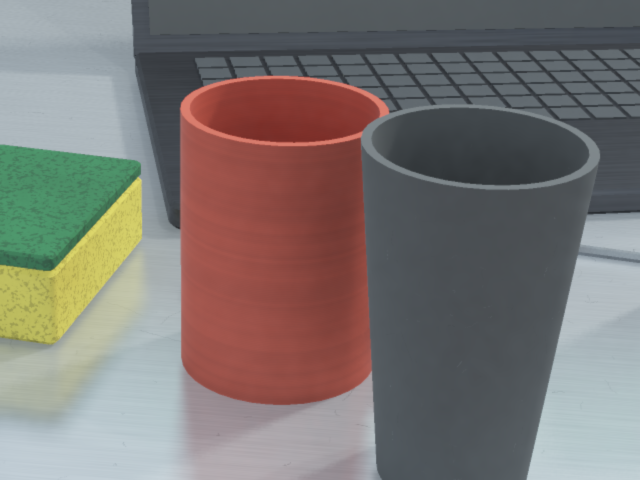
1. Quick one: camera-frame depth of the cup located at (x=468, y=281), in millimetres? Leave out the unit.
408
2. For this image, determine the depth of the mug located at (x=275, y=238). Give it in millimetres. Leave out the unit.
476
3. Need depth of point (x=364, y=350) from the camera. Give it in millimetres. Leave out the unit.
512
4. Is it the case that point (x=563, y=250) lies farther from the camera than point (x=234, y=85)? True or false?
false
